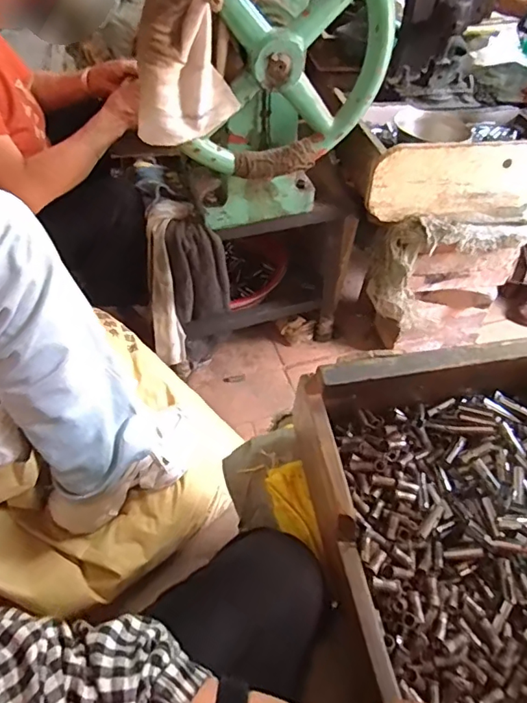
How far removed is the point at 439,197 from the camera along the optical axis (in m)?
0.929

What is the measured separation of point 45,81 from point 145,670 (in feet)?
3.546

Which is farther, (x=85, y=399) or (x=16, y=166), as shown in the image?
(x=16, y=166)

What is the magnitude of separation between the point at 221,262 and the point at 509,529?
637mm

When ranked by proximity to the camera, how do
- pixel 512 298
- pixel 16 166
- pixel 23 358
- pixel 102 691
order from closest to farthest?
pixel 102 691, pixel 23 358, pixel 16 166, pixel 512 298

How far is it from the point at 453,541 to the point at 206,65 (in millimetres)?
622

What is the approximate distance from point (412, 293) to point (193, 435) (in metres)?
0.535

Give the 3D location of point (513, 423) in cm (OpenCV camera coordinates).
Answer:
(27.6, 7.8, 57.9)

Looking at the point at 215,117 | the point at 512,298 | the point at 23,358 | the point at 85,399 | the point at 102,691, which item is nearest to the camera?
the point at 102,691

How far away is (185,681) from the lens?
0.372m

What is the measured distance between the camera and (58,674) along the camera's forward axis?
345mm

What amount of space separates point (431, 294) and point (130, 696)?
36.64 inches

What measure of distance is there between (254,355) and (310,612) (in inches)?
30.30

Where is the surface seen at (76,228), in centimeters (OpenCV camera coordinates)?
(-33.1, -21.8, 87.2)

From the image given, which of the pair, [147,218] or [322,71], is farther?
[322,71]

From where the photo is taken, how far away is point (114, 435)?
69.0 centimetres

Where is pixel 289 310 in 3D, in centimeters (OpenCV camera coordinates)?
(5.7, -9.4, 114.3)

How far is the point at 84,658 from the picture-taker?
362 millimetres

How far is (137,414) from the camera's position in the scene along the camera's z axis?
71.8cm

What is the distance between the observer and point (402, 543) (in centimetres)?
50.5

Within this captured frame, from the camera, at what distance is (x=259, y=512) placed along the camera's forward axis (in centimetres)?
62.0

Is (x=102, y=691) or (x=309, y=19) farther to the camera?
(x=309, y=19)

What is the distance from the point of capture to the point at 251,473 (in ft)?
2.034
